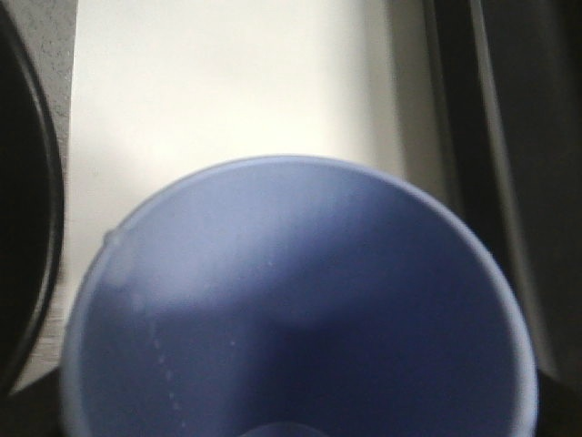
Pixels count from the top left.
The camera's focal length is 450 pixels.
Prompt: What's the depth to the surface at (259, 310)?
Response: 13.2 cm, roughly.

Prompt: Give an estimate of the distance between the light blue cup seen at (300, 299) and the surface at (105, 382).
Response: That's roughly 6.4 cm.

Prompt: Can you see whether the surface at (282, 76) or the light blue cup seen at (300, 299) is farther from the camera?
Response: Probably the surface at (282, 76).

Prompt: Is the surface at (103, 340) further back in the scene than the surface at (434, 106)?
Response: No

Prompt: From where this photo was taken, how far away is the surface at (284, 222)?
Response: I'd estimate 11.6 cm.

